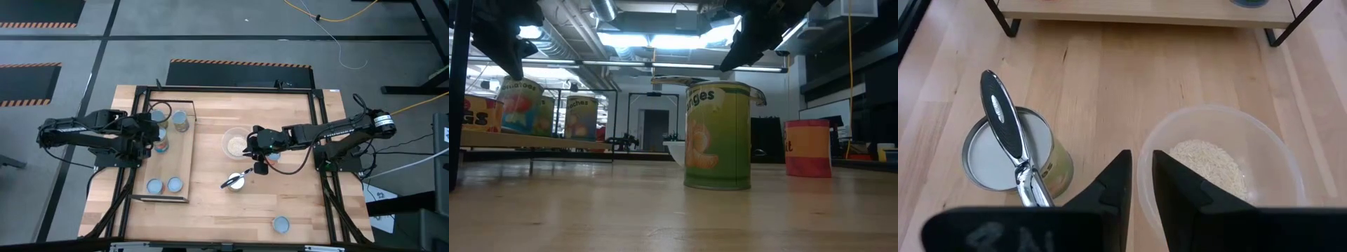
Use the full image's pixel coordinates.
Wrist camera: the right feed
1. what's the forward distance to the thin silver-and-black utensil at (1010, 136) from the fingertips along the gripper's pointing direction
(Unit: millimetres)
52
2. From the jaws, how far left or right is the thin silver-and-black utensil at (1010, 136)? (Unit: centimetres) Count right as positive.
-9.1
